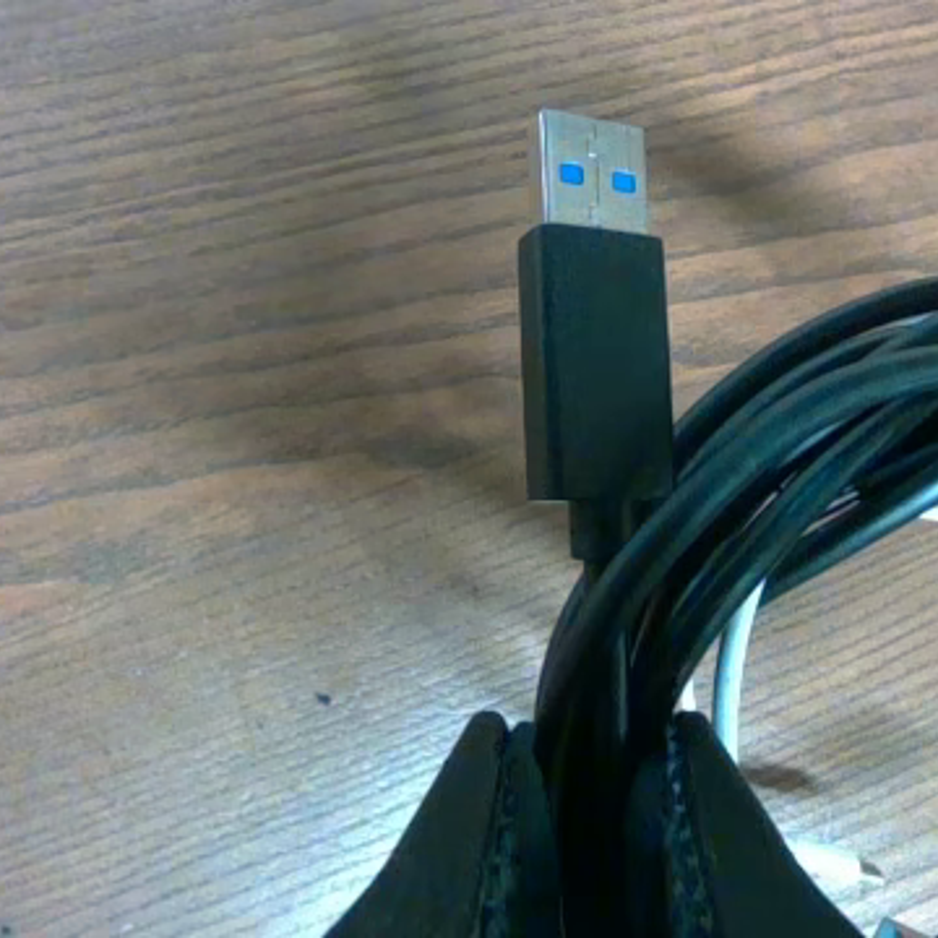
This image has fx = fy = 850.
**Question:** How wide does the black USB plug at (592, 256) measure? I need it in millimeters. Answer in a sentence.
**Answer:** A grasp on the black USB plug at (592, 256) requires a jaw opening of about 17 mm.

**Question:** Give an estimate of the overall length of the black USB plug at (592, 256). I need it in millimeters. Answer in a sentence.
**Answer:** The physical length of the black USB plug at (592, 256) comes to roughly 53 mm.

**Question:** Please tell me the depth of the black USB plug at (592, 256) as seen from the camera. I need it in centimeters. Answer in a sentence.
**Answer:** From the viewpoint of this photo, the black USB plug at (592, 256) is 9.7 cm away.

